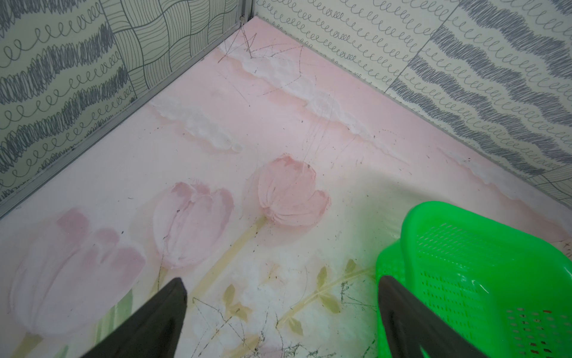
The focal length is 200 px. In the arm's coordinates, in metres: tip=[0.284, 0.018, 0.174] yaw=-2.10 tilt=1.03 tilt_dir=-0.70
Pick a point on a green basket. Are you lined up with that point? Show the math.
Green basket: at (491, 277)
Going straight down, the gripper lands at: (245, 297)
Offset right in the image ~ 0.358 m
Offset up in the image ~ 0.022 m
Image right, in the arm's axes = (cos(yaw), sin(yaw)) = (cos(-2.10), sin(-2.10)) = (-0.505, -0.863)
Image up, in the arm's axes = (-sin(yaw), cos(yaw)) = (0.863, -0.505)
Move = offset right * image right + offset up * image up = 0.358 * (-0.505, -0.863) + 0.022 * (0.863, -0.505) = (-0.162, -0.320) m
Goal = tip + move = (0.284, 0.018) + (-0.162, -0.320) = (0.122, -0.302) m
Length of the move = sqrt((-0.162)**2 + (-0.320)**2) = 0.359 m
Lined up (within 0.02 m)? 0.359 >= 0.02, so no
